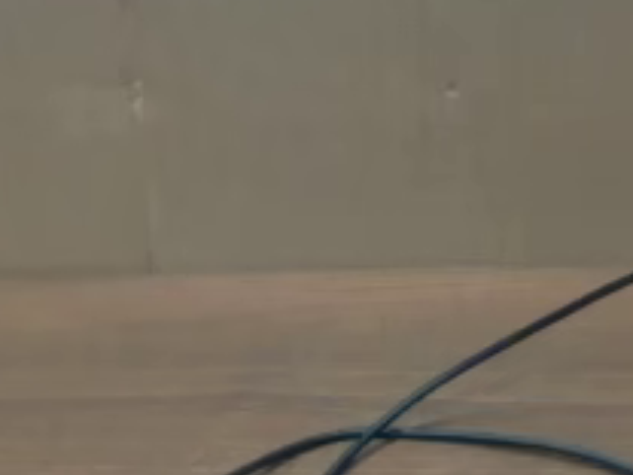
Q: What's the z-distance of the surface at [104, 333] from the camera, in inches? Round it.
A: 23
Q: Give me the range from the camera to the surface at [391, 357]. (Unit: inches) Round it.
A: 21
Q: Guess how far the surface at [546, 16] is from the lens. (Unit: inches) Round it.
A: 23
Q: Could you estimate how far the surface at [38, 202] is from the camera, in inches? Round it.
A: 26
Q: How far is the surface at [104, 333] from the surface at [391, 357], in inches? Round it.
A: 7
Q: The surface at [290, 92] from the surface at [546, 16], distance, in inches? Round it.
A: 6
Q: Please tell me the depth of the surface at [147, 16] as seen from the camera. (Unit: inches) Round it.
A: 24
